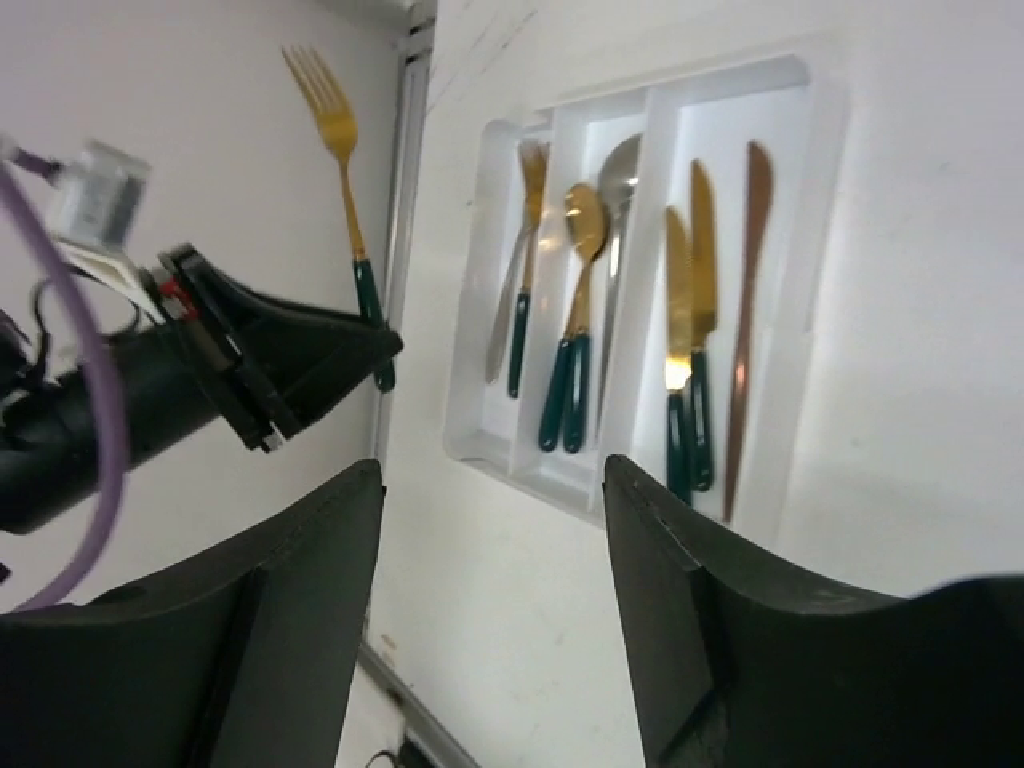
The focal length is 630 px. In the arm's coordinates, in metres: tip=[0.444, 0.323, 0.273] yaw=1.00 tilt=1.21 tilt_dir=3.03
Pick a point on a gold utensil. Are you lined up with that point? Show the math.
Gold utensil: pixel (564, 415)
Where the gripper would land if it went straight down: (887, 462)
Error right in the picture ~ -0.206 m
Error up in the picture ~ 0.038 m
Picture right, in the arm's axes = (cos(yaw), sin(yaw)) = (cos(1.00), sin(1.00)) = (0.540, 0.841)
Picture up, in the arm's axes = (-sin(yaw), cos(yaw)) = (-0.841, 0.540)
Move = error right * picture right + error up * picture up = -0.206 * (0.540, 0.841) + 0.038 * (-0.841, 0.540) = (-0.143, -0.153) m
New position = tip + move = (0.444, 0.323) + (-0.143, -0.153) = (0.301, 0.170) m
Distance to move = sqrt((-0.143)**2 + (-0.153)**2) = 0.209 m
Lined up (within 0.02 m)? 0.209 >= 0.02, so no
